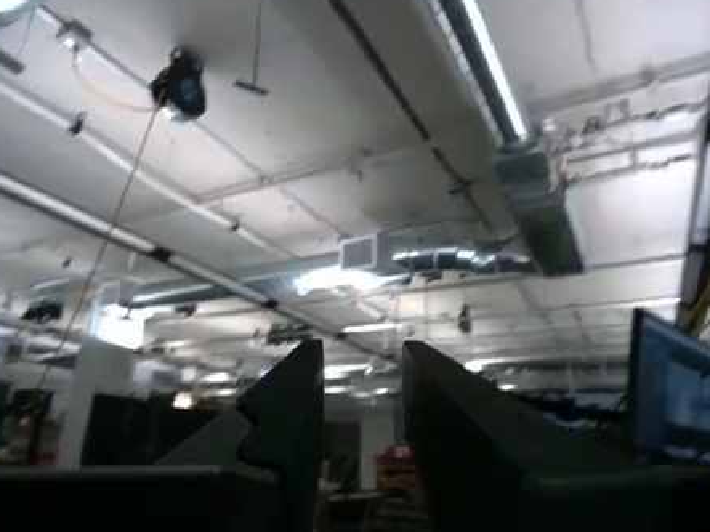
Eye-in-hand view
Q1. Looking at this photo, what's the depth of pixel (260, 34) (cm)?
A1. 186.9 cm

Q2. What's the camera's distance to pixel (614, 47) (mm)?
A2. 1884 mm

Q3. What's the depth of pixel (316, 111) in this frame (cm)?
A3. 224.3 cm

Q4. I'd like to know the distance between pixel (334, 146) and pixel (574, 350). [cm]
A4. 306.2 cm

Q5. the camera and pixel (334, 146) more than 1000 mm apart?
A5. yes

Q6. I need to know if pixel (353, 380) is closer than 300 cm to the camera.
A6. no

